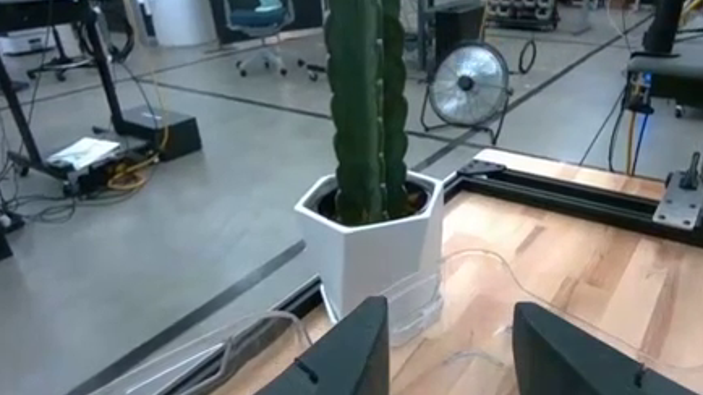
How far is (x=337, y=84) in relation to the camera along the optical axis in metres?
0.451

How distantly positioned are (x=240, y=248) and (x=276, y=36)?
157.95 inches

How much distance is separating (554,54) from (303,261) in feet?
12.892

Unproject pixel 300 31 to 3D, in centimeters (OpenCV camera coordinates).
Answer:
(-53.6, -179.4, 591.3)

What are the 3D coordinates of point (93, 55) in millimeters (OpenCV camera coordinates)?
(-1509, -828, 3318)

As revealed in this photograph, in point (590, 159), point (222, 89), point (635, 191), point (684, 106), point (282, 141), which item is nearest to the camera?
point (635, 191)

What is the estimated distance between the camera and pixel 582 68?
185.22 inches

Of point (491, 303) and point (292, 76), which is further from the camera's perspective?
point (292, 76)

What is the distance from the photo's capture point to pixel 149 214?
9.226 feet

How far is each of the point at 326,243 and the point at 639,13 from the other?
6097mm

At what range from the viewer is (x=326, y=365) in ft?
0.243

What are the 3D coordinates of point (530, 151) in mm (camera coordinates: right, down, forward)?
(1085, -280, 3106)

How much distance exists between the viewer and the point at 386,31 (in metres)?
0.435

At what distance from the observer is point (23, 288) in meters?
2.277

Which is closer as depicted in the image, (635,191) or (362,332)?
(362,332)

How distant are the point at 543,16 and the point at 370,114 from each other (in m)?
5.510

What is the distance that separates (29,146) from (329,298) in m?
3.135

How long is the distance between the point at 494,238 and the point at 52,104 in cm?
452.0

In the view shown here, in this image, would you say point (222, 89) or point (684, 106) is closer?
point (684, 106)

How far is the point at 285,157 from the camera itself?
11.067ft

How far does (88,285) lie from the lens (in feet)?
7.429

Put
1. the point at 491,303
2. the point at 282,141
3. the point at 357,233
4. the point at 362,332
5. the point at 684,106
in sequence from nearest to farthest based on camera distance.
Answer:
1. the point at 362,332
2. the point at 357,233
3. the point at 491,303
4. the point at 684,106
5. the point at 282,141

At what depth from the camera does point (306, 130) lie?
12.393 feet
